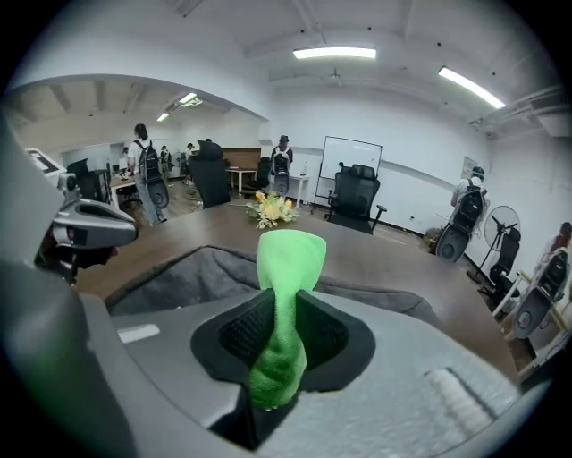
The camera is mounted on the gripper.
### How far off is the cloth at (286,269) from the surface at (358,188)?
182.4 centimeters

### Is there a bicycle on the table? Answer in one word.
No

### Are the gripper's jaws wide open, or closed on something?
The gripper is closed on something green.

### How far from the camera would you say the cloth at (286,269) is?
10.8 centimeters

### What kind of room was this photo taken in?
It was taken in an office-like room with white walls, desks and black office chairs.

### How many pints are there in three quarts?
There are six pints in three quarts.

